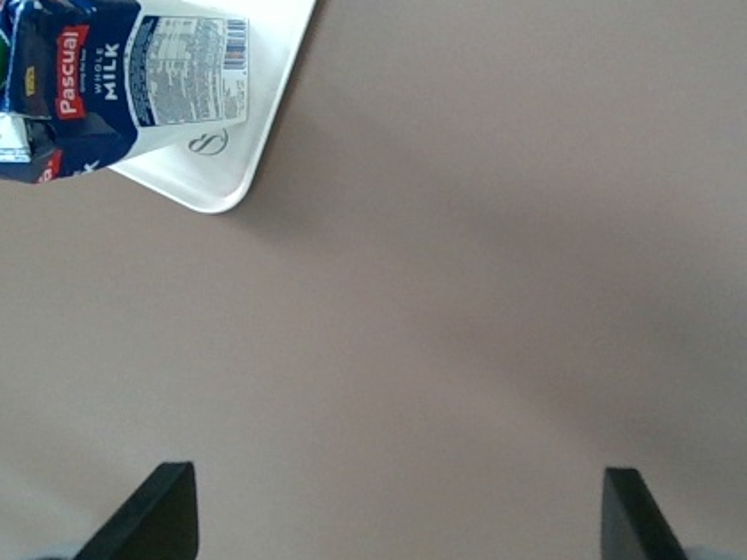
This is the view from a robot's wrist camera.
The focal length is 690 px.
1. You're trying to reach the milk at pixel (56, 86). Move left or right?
Left
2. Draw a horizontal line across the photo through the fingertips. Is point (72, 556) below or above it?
Below
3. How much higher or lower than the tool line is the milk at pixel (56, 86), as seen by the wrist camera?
Up by 10.9 cm
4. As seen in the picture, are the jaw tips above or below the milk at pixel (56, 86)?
Below
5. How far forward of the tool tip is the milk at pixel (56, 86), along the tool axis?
16.7 cm
